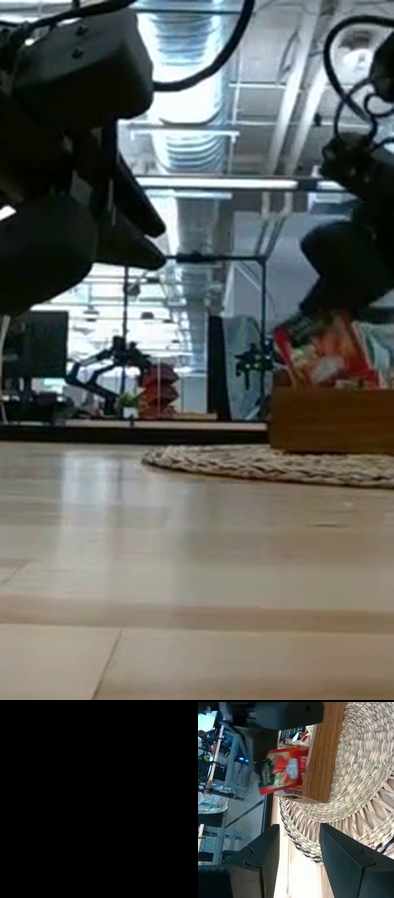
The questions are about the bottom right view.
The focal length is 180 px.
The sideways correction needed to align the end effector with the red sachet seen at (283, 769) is 1.2 cm left.
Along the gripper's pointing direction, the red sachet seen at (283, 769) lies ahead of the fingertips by 17.7 cm.
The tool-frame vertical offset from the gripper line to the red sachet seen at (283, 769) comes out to 0.9 cm up.
